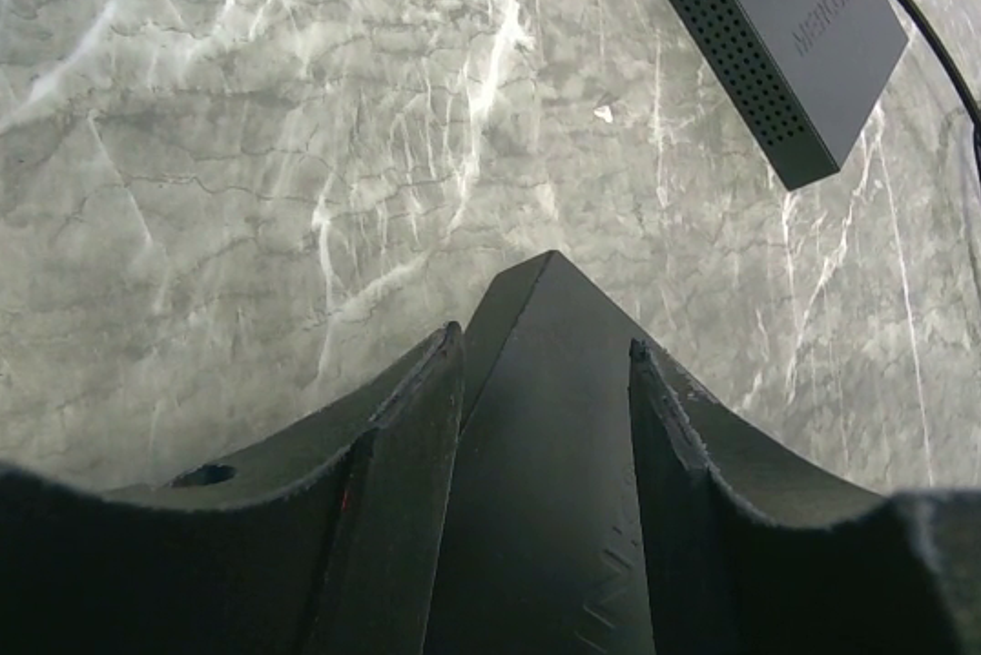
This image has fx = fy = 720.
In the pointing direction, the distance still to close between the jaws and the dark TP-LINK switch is 19.2 cm.
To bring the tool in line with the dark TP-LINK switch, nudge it right.
